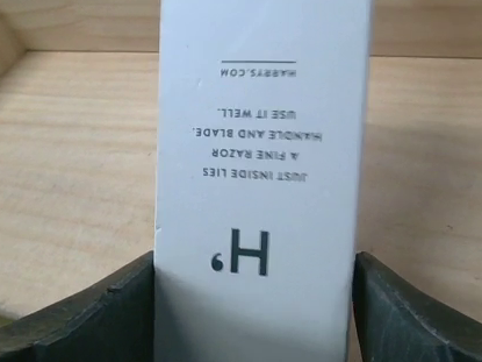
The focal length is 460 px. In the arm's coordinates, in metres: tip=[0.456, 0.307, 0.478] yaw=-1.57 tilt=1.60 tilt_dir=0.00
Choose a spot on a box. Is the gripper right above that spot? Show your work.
Box: at (264, 139)
Spot straight below the gripper: (256, 262)
Error right in the image ≈ 0.013 m
Error up in the image ≈ 0.009 m
Image right, in the arm's axes = (cos(yaw), sin(yaw)) = (cos(-1.57), sin(-1.57)) = (0.001, -1.000)
Image up, in the arm's axes = (-sin(yaw), cos(yaw)) = (1.000, 0.001)
Move = error right × image right + error up × image up = 0.013 × (0.001, -1.000) + 0.009 × (1.000, 0.001) = (0.009, -0.013) m
Goal = tip + move = (0.456, 0.307) + (0.009, -0.013) = (0.465, 0.294) m
Distance to move = √(0.009² + (-0.013)²) = 0.016 m
Lined up (within 0.02 m)? 0.016 < 0.02, so yes
